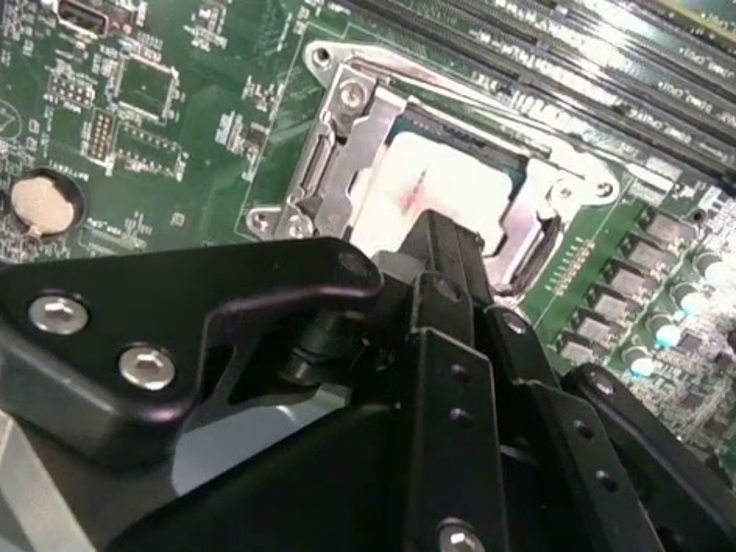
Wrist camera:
Operator: what is distance of the spot at 534,448 to the camera
[centimeters] Use a full sentence.
Robot: The camera sees the spot at 534,448 at a depth of 9.6 centimeters.
Operator: Which is further off, the spot at 381,420 or the spot at 719,61? Use a full sentence.
Robot: Of the spot at 381,420 and the spot at 719,61, the camera is farther from the spot at 719,61.
Operator: Identify whichever of the spot at 58,502 and the spot at 111,67 lies farther from the camera. Use a full sentence.
Robot: Between the spot at 58,502 and the spot at 111,67, the object deeper in the scene is the spot at 111,67.
Operator: Does the spot at 732,13 sit beyond the 30 centimeters mark from the camera?
Robot: no
Operator: From this vantage point, how far off is the spot at 520,267? [centimeters] Use a full sentence.
Robot: The spot at 520,267 is at a depth of 19.9 centimeters.
Operator: Between the spot at 732,13 and the spot at 58,502, what's the distance? [centimeters] Use a full sentence.
Robot: The actual distance between the spot at 732,13 and the spot at 58,502 is close to 18.9 centimeters.
Operator: dist the spot at 111,67 to the spot at 719,61? [centimeters] Use a full sentence.
Robot: Going straight from the spot at 111,67 to the spot at 719,61 covers 17.6 centimeters.
